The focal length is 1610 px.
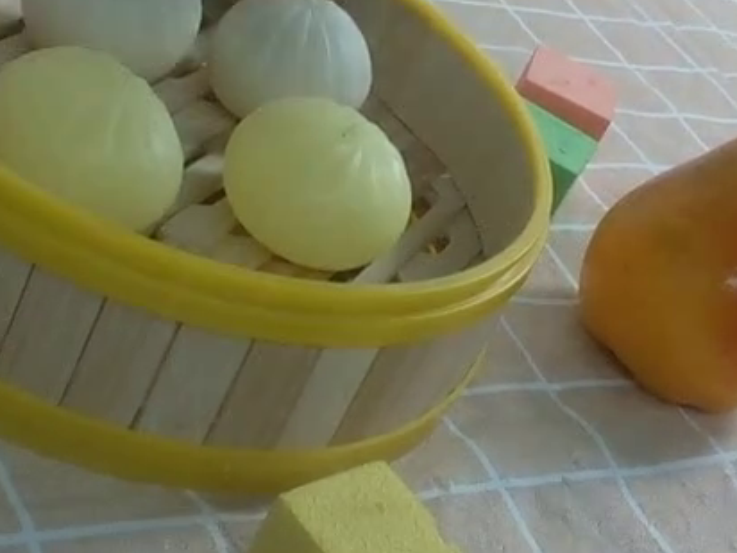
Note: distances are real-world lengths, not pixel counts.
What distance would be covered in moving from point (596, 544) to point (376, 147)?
130 millimetres

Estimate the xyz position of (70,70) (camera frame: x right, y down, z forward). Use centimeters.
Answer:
(-7.7, -5.3, 41.9)

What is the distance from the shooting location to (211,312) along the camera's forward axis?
0.371 metres

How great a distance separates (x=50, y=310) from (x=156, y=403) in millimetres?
36

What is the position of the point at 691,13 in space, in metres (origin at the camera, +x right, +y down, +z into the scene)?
(0.169, -0.138, 0.857)

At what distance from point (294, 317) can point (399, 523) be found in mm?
54

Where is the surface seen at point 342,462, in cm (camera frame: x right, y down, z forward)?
(-0.7, 5.0, 42.8)

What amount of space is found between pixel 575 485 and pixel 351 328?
12.3 cm

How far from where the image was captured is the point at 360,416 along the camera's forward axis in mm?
417

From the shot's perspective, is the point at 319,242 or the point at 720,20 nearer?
the point at 319,242

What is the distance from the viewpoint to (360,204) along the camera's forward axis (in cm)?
45.1

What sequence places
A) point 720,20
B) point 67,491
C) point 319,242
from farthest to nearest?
point 720,20 → point 319,242 → point 67,491

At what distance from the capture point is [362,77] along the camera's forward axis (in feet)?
1.663

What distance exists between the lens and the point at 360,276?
1.537 ft

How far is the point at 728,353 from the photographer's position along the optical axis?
1.665ft

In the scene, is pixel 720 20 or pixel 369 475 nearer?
pixel 369 475

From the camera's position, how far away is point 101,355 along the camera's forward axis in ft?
1.240

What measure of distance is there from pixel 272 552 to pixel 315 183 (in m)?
0.117

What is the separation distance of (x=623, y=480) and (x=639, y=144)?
23.8 cm

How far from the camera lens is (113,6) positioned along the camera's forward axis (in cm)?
46.6

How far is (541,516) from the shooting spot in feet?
1.509

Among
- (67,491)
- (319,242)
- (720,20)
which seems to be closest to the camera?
(67,491)
